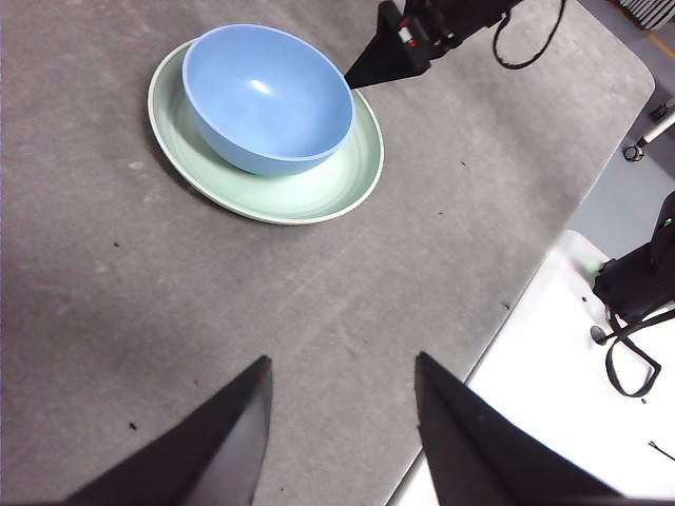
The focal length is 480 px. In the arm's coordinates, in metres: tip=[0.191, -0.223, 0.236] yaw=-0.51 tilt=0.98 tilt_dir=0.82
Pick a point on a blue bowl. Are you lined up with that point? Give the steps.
Blue bowl: at (270, 100)
Where the gripper would land if lowered vertically: (234, 485)
Offset right in the picture ≈ -0.009 m, ignoring height (the point only appears right of the landing spot because of the viewpoint)
Offset up in the picture ≈ 0.313 m
Picture right, in the arm's axes = (cos(yaw), sin(yaw)) = (cos(-0.51), sin(-0.51)) = (0.873, -0.488)
Picture up, in the arm's axes = (-sin(yaw), cos(yaw)) = (0.488, 0.873)
Move = offset right × picture right + offset up × picture up = -0.009 × (0.873, -0.488) + 0.313 × (0.488, 0.873) = (0.145, 0.278) m
Goal = tip + move = (0.191, -0.223) + (0.145, 0.278) = (0.336, 0.055) m
Length of the move = √(0.145² + 0.278²) = 0.314 m
Lined up (within 0.02 m)? 0.314 ≥ 0.02, so no
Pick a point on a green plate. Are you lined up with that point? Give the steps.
Green plate: at (320, 194)
Where the gripper would land if lowered vertically: (234, 485)
Offset right in the picture ≈ 0.043 m
Offset up in the picture ≈ 0.228 m
Picture right, in the arm's axes = (cos(yaw), sin(yaw)) = (cos(-0.51), sin(-0.51)) = (0.873, -0.488)
Picture up, in the arm's axes = (-sin(yaw), cos(yaw)) = (0.488, 0.873)
Move = offset right × picture right + offset up × picture up = 0.043 × (0.873, -0.488) + 0.228 × (0.488, 0.873) = (0.149, 0.178) m
Goal = tip + move = (0.191, -0.223) + (0.149, 0.178) = (0.340, -0.045) m
Length of the move = √(0.149² + 0.178²) = 0.232 m
Lined up (within 0.02 m)? 0.232 ≥ 0.02, so no
